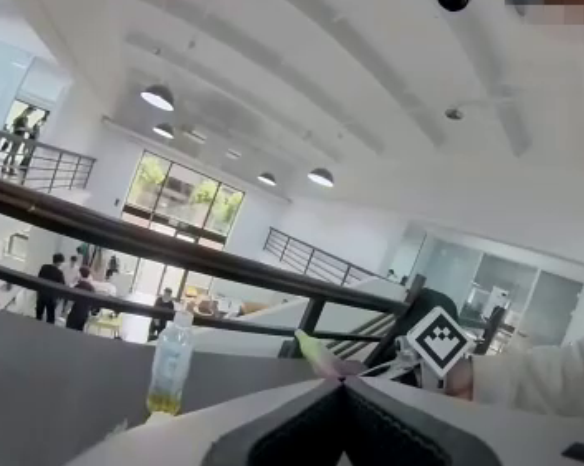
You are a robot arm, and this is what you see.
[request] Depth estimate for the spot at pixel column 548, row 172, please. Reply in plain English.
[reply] 2.50 m from the camera.
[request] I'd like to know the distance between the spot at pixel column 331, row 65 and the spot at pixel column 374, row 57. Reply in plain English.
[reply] I get 0.76 m.
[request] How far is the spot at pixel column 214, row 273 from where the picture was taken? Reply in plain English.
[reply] It's about 0.79 m away.
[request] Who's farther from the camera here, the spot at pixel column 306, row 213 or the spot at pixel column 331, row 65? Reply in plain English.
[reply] The spot at pixel column 306, row 213 is the farther one.
